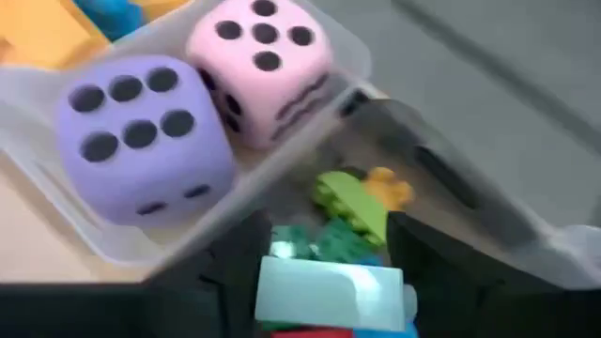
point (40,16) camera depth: 18.0 centimeters
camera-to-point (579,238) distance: 18.9 centimeters
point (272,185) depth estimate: 24.3 centimeters
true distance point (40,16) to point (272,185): 17.8 centimeters
